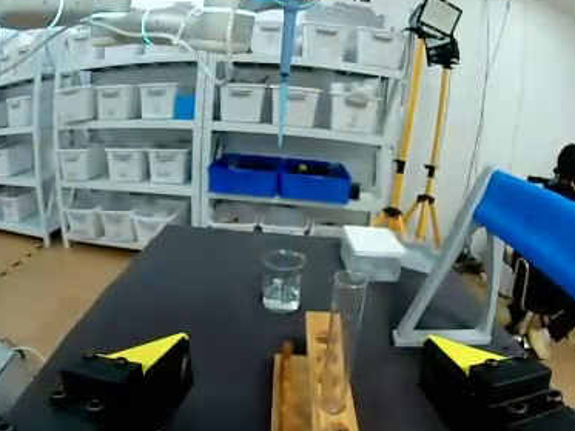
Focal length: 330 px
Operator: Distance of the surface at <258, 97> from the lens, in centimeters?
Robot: 181 cm.
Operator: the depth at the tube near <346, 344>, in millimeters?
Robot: 204 mm.
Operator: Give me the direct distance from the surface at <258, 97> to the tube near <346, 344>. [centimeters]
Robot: 180 cm.
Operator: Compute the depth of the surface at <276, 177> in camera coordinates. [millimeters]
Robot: 1874 mm.
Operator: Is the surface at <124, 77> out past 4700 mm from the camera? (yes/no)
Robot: No.
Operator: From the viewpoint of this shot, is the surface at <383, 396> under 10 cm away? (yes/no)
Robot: No.
